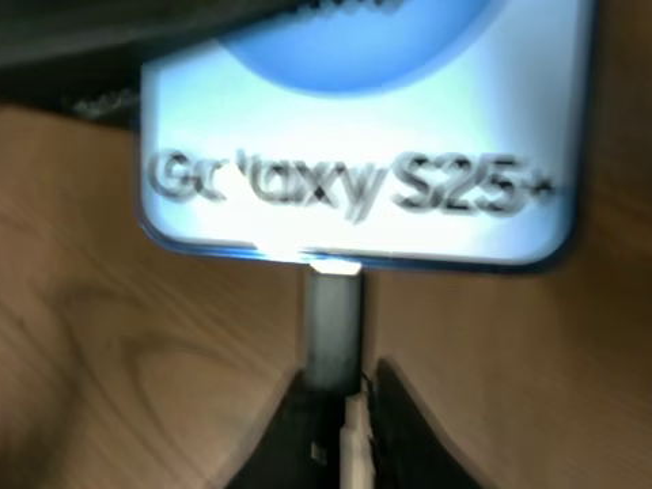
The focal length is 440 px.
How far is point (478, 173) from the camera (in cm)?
6.5
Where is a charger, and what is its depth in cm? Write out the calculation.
Pixel: (334, 319)
Endpoints: (304, 325), (362, 328)
Size in the image = √((362 - 304)² + (328 - 325)²) = 58 px
Physical size ≈ 1.1 cm
Distance = focal length × physical size / size in the image = 440 × 1.1 / 58 = 8.3 cm
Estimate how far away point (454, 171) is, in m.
0.07
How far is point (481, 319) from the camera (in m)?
0.28
